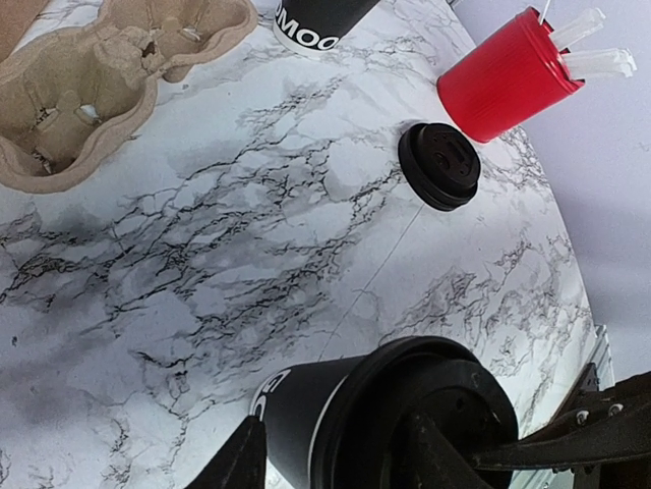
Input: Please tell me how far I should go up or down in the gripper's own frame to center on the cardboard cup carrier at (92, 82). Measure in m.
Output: It's 0.116 meters up.
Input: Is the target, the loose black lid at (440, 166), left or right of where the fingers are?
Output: My answer: right.
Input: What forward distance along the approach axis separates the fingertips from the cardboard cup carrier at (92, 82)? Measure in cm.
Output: Approx. 12.5 centimeters.
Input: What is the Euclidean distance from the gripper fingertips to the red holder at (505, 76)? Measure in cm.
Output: Close to 36.6 centimeters.
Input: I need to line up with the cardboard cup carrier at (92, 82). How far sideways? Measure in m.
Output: Something like 0.150 meters left.
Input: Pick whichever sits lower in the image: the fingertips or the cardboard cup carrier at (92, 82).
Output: In the image, the fingertips appear lower than the cardboard cup carrier at (92, 82).
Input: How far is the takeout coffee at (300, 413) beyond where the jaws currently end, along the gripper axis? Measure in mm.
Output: 14 millimeters in the pointing direction.
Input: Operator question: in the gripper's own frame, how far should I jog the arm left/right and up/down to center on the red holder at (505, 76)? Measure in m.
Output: Shift 0.182 meters right and 0.130 meters up.
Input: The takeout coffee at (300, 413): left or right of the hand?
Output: Left!
